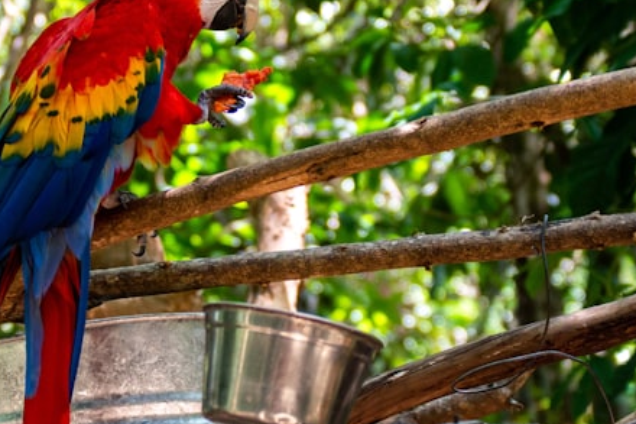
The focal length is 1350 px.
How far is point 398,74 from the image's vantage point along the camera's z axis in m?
5.41

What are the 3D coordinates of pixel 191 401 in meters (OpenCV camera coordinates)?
(-0.15, 0.23, 1.63)

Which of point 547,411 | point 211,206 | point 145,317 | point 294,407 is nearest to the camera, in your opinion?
point 294,407

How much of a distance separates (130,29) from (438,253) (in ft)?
2.10

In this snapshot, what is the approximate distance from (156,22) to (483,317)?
12.6 ft

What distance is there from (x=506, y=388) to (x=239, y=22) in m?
1.03

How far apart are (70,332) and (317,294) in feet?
8.68

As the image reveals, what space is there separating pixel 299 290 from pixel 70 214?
4.37ft

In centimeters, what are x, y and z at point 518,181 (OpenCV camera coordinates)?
(63, -10, 436)

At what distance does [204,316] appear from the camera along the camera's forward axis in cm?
141

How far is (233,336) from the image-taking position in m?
1.30

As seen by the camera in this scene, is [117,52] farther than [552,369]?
No

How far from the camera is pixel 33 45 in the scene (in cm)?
232

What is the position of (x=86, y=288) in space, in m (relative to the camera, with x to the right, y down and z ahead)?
(-0.30, 0.10, 1.76)

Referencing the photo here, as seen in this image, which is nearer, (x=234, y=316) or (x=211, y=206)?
(x=234, y=316)

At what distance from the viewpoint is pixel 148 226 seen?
6.60 feet

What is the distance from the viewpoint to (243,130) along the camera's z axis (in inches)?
171

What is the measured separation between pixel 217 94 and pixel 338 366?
0.98 metres

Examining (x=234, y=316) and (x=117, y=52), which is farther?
(x=117, y=52)

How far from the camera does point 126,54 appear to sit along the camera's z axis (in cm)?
216

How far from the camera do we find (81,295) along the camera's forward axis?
5.71 feet

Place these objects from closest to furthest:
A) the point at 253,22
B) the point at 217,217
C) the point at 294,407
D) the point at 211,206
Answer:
the point at 294,407, the point at 211,206, the point at 253,22, the point at 217,217

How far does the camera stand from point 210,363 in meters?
1.32
